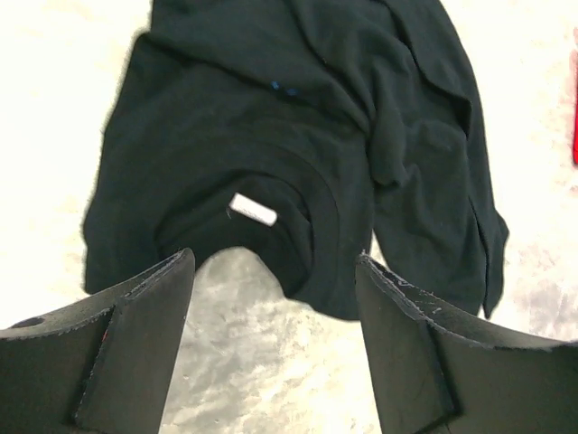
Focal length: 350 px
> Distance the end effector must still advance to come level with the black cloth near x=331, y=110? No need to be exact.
Still 14 centimeters.
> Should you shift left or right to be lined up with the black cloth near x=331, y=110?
right
